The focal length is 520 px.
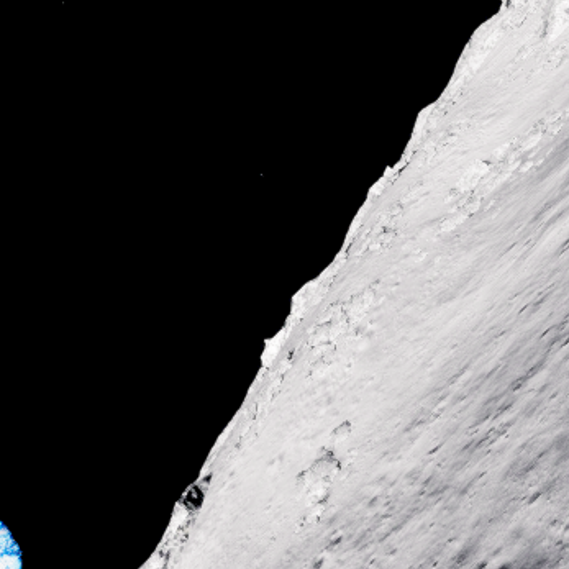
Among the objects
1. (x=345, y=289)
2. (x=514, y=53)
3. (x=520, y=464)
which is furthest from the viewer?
(x=514, y=53)

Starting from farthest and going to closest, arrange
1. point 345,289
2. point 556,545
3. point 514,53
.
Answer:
point 514,53 → point 345,289 → point 556,545

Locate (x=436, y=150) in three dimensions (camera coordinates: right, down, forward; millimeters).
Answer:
(14348, -12547, 46660)

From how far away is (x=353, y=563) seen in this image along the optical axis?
18.0 m

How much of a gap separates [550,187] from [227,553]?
26.5m

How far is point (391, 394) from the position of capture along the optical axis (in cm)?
2532

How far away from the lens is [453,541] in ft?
42.1

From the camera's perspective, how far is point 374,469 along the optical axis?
21724mm

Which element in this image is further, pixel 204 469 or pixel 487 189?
pixel 204 469

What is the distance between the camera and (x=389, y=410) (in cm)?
2445

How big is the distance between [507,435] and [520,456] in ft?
4.27

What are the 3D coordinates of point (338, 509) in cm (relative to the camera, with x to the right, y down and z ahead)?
(242, 927, 2246)

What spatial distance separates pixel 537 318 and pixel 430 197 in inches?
970

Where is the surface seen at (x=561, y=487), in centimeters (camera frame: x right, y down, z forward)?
(546, 394, 1002)

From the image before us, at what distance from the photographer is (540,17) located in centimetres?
4700

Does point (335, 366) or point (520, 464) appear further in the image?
point (335, 366)

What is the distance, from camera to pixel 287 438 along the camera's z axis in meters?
33.7

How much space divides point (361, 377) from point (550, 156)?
16.1 metres

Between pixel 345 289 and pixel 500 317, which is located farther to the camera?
pixel 345 289

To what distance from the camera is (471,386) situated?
59.4 ft

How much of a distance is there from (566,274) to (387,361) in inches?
509

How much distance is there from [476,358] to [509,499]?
330 inches

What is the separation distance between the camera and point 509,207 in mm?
27444
